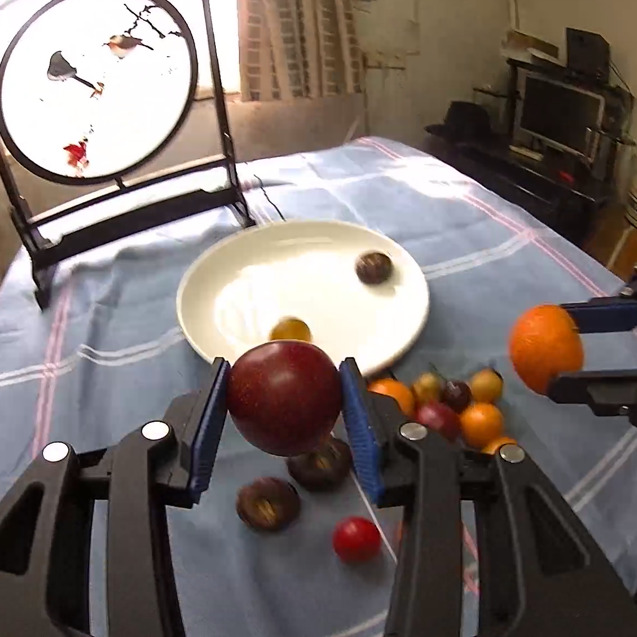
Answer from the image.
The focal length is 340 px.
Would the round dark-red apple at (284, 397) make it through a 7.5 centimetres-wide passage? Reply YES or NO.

YES.

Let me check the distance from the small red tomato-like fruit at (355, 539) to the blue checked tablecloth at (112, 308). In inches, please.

Around 14.4 inches.

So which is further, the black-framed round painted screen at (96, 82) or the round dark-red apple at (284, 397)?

The black-framed round painted screen, by depth.

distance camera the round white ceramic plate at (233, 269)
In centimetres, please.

40.4 centimetres from the camera.

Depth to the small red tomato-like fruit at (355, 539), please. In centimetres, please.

That's 15.6 centimetres.

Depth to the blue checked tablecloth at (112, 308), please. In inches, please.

That's 15.2 inches.

